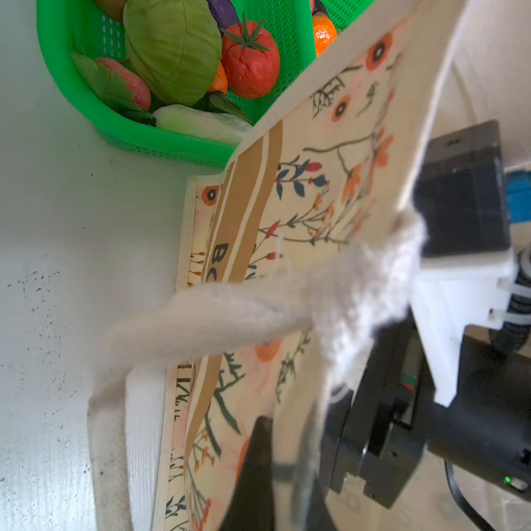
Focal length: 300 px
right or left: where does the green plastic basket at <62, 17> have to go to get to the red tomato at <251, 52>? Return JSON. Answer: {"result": "right"}
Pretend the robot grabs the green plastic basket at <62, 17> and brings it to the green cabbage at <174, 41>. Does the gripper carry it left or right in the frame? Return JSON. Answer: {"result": "right"}
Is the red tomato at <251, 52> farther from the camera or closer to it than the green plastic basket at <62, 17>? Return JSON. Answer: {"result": "farther"}
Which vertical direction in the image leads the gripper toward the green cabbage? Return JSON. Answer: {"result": "up"}
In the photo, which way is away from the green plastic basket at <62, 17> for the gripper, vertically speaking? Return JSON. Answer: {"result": "down"}
